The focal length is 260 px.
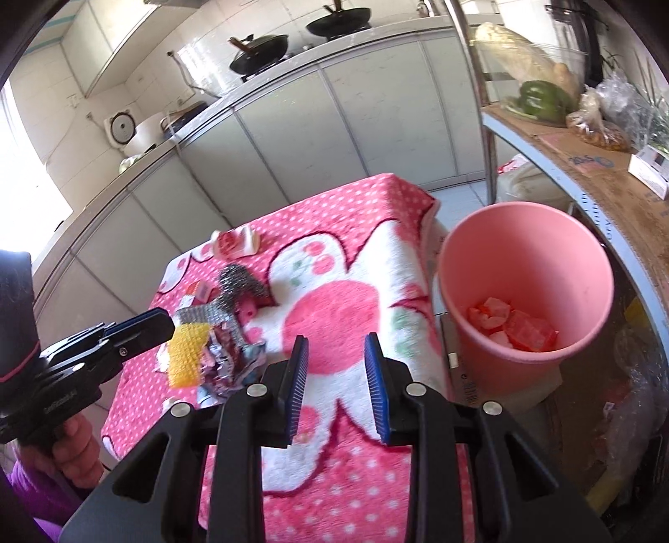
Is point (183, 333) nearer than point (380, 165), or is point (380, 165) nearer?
point (183, 333)

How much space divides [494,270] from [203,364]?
40.9 cm

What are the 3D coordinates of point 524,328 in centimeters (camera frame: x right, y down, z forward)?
(32.1, 9.0, 34.4)

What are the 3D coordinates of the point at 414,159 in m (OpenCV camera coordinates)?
(0.336, -0.500, 0.989)

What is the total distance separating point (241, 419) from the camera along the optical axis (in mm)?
63

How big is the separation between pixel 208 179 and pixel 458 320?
4.156 ft

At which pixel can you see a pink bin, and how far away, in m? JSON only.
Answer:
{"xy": [544, 258], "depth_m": 0.292}

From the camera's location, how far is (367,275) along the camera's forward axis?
0.27m

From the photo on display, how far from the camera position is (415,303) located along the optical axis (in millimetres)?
215

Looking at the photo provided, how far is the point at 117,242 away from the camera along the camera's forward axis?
2.185 ft

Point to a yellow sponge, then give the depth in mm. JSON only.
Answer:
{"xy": [188, 355], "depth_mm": 246}

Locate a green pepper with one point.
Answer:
(540, 97)

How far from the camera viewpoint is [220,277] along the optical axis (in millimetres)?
302

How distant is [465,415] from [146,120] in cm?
167.4

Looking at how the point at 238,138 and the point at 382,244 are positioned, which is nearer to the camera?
the point at 382,244

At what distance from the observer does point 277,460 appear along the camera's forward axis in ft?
0.55

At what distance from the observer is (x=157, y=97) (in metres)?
1.15

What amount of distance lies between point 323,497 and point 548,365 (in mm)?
244

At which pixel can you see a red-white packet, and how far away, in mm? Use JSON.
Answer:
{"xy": [234, 242], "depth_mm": 399}

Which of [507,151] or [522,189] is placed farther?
[507,151]

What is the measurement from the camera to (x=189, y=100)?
47.70 inches

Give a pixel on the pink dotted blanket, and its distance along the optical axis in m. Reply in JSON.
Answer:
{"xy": [360, 200], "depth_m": 0.361}
